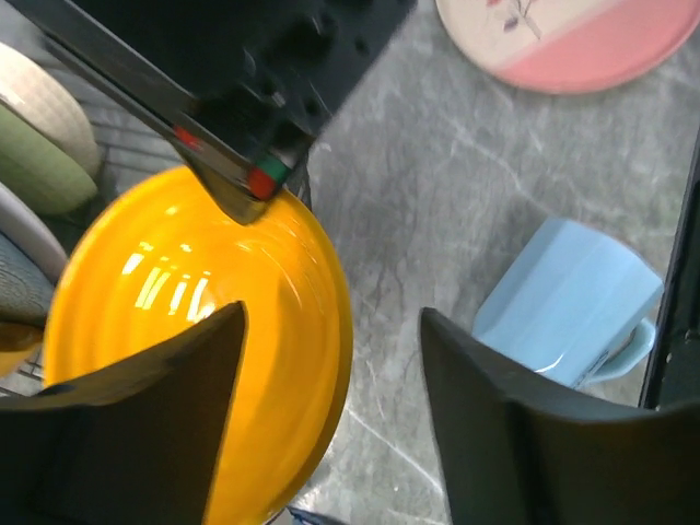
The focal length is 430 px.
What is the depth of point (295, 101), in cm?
7.6
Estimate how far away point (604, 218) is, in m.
0.324
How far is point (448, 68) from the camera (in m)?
0.361
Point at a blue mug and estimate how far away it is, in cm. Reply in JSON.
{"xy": [567, 308], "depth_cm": 24.6}
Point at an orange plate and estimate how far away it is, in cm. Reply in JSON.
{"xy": [164, 259], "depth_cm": 18.1}
